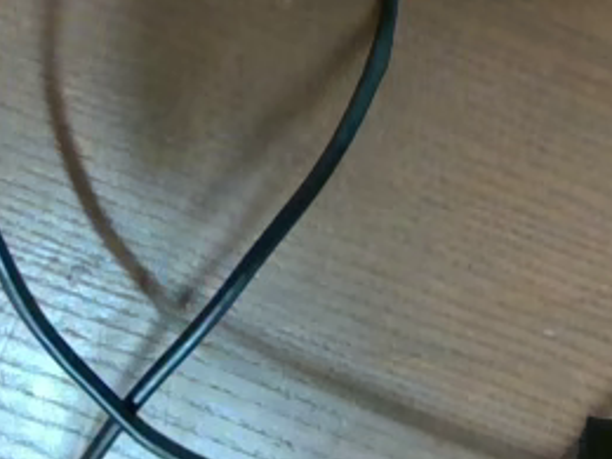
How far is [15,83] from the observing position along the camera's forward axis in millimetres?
195

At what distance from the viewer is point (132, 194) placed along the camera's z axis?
0.20 m

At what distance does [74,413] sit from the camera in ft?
0.69

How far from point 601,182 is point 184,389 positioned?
0.427 ft

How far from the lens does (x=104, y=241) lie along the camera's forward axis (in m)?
0.20

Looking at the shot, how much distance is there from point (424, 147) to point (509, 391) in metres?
0.07

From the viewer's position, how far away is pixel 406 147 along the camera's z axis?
8.32 inches

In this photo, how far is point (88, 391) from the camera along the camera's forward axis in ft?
0.66

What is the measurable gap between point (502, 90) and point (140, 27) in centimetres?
10.0

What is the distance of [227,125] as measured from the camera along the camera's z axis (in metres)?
0.20

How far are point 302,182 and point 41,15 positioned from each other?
0.08m

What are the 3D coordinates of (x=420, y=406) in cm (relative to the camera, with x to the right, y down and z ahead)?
(3.2, 5.0, 22.4)

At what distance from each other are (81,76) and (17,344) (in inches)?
2.97

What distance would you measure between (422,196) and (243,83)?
0.191 ft

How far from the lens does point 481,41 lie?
0.21 metres

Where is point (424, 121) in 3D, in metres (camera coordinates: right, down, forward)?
(0.032, -0.030, 0.211)

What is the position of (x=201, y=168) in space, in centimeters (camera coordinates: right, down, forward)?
(-2.9, -1.7, 20.5)

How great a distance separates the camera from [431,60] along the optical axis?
208 millimetres
